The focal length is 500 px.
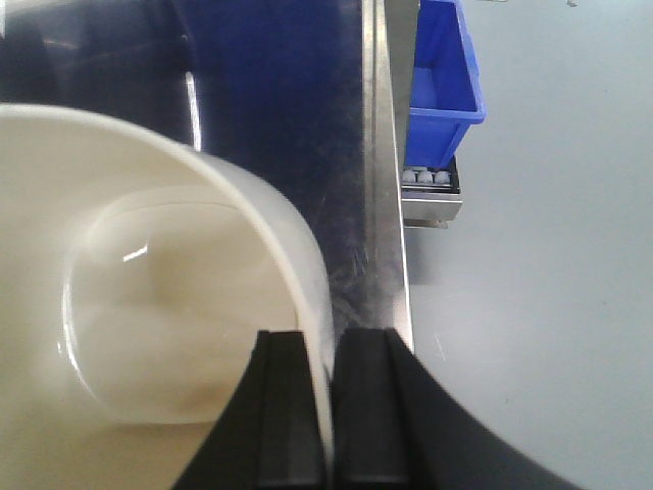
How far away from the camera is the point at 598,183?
1.320 meters

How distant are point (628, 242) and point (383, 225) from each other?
1097 millimetres

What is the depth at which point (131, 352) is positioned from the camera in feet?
0.595

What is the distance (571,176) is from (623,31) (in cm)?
70.4

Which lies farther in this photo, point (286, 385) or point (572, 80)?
point (572, 80)

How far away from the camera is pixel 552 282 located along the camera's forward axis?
45.52 inches

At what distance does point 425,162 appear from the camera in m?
1.084

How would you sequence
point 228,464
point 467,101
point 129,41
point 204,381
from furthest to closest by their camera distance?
point 467,101
point 129,41
point 204,381
point 228,464

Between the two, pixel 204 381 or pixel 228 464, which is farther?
pixel 204 381

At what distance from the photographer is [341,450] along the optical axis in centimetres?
7.9

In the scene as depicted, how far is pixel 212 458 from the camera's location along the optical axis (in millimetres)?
72

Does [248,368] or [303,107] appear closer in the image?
[248,368]

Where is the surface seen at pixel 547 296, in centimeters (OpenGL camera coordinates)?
(49.2, -15.3, -113.6)

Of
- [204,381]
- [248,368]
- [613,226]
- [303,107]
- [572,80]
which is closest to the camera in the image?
[248,368]

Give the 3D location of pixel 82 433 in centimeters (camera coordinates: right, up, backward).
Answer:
(-8.0, -6.8, -16.9)

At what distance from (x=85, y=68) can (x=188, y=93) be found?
4.16 inches

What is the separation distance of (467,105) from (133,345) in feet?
3.121

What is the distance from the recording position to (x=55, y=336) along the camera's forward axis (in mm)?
177

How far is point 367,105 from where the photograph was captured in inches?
16.04

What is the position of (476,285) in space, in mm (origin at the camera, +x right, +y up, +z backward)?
(343, -131, -1156)

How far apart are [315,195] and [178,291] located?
192 millimetres

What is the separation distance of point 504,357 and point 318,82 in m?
0.832

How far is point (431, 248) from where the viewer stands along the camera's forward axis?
1218 millimetres
